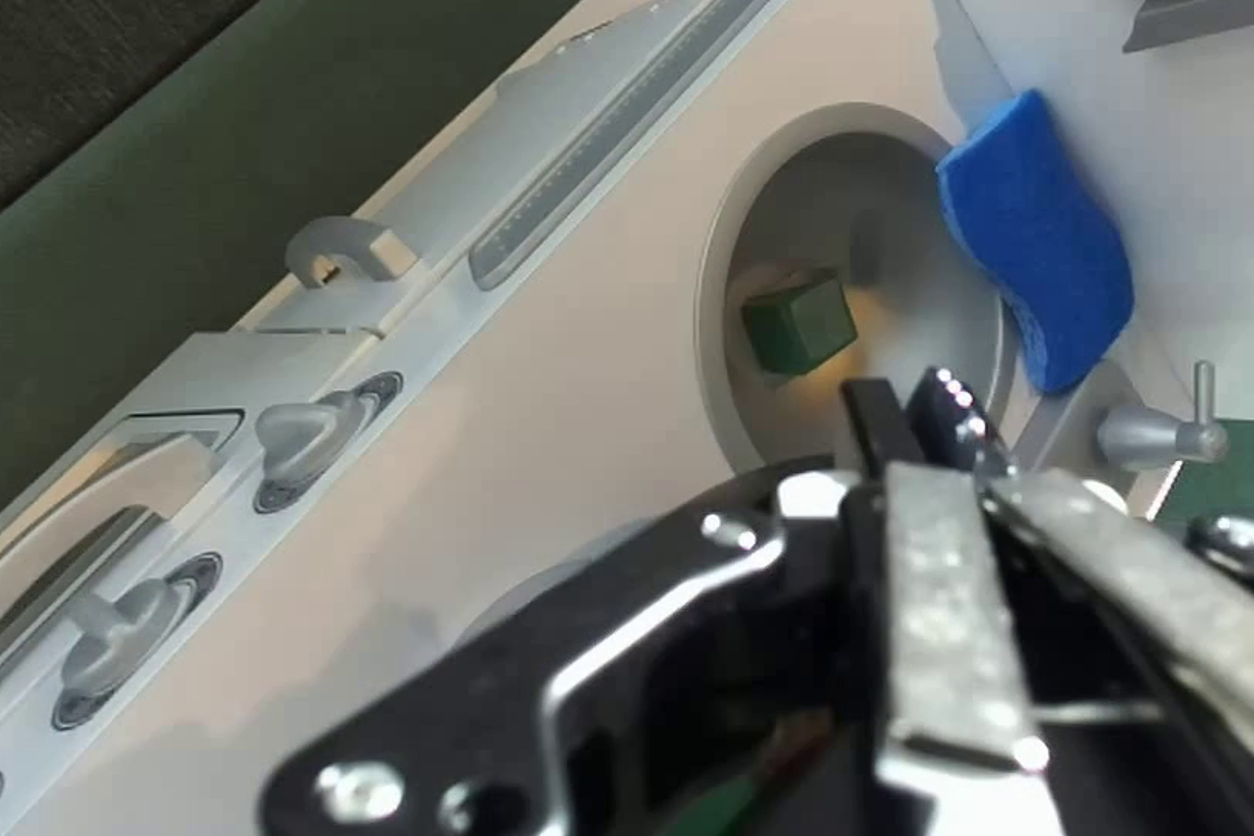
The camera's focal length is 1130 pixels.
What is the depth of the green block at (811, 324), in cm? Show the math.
Physical span ~ 4.1 cm
Endpoints: (752, 344), (848, 312)
Span in pixels = sqrt((848 - 752)**2 + (344 - 312)**2) = 101 px
Depth = focal length * physical span / span in pixels = 1130 * 4.1 / 101 = 45.9 cm
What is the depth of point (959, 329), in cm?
47.3
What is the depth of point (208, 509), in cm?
36.8
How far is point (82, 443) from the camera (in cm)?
60.3
